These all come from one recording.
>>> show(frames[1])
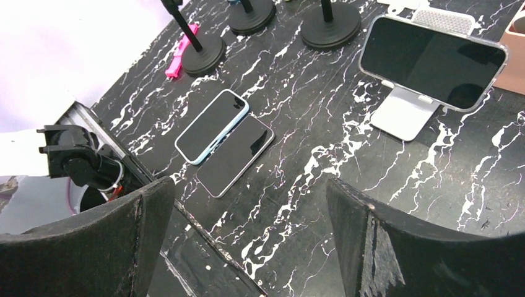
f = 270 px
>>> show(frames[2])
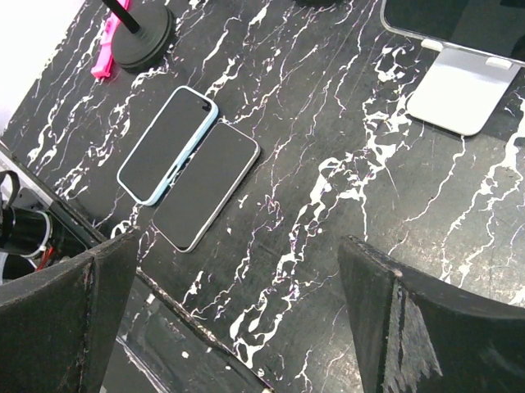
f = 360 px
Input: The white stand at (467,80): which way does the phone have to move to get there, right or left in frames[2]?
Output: right
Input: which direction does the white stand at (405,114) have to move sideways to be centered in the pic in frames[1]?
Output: left
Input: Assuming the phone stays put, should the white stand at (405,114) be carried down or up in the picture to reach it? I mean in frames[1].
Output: up
